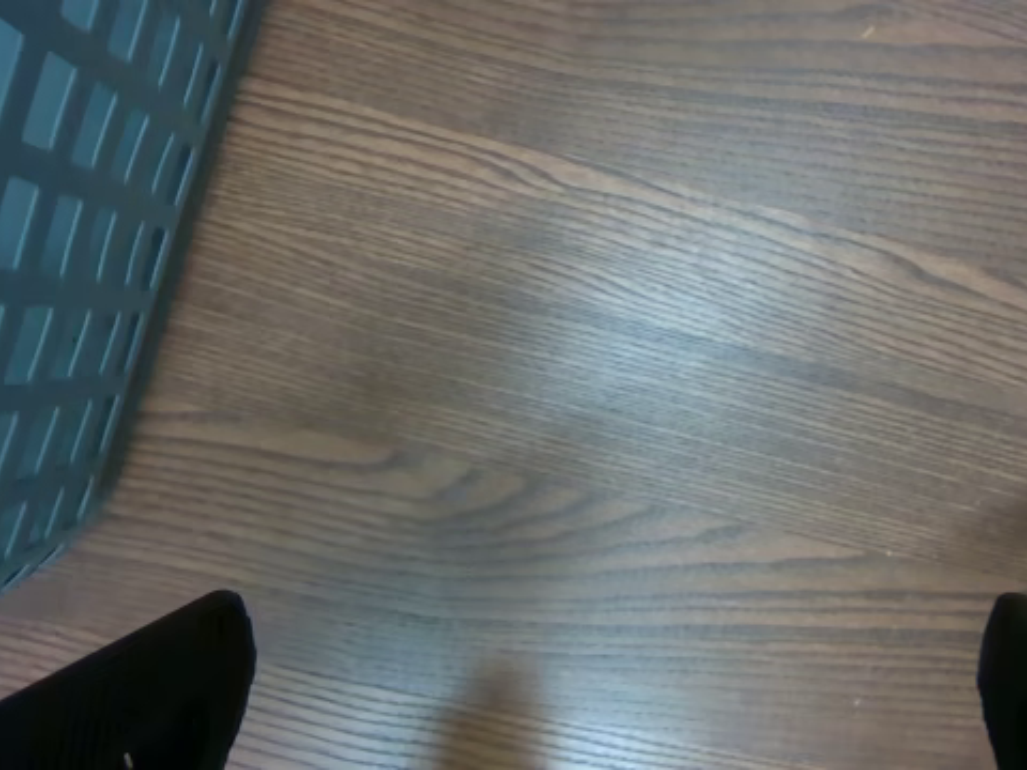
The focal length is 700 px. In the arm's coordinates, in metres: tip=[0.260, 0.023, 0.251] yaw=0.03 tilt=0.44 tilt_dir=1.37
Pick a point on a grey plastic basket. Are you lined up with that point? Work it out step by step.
Grey plastic basket: pixel (78, 88)
Spot straight below the gripper: (549, 441)
Gap right in the picture ≈ -0.143 m
Gap up in the picture ≈ 0.117 m
Picture right, in the arm's axes = (cos(yaw), sin(yaw)) = (cos(0.03), sin(0.03)) = (1.000, 0.030)
Picture up, in the arm's axes = (-sin(yaw), cos(yaw)) = (-0.030, 1.000)
Move = gap right × picture right + gap up × picture up = -0.143 × (1.000, 0.030) + 0.117 × (-0.030, 1.000) = (-0.147, 0.113) m
Goal = tip + move = (0.260, 0.023) + (-0.147, 0.113) = (0.113, 0.136) m
Distance to move = √((-0.147)² + 0.113²) = 0.185 m
Lined up (within 0.02 m)? 0.185 ≥ 0.02, so no
